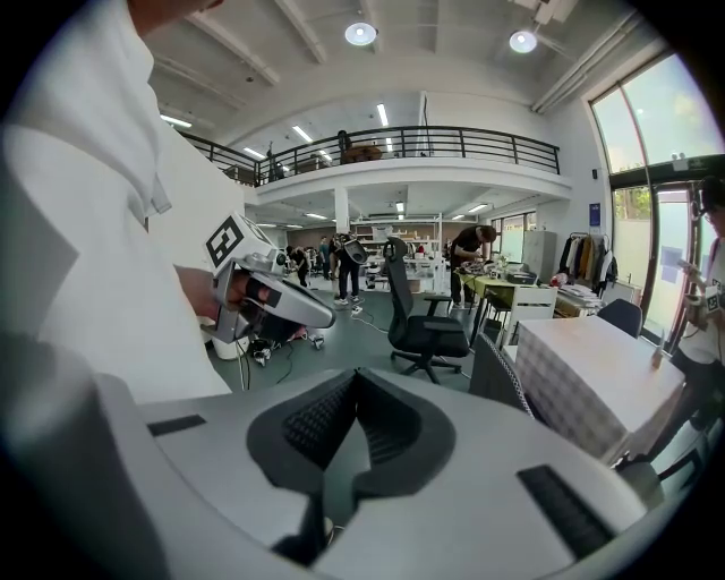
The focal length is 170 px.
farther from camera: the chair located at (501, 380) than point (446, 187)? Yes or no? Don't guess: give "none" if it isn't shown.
no
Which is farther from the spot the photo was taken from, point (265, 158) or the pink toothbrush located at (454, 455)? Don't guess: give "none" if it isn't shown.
none
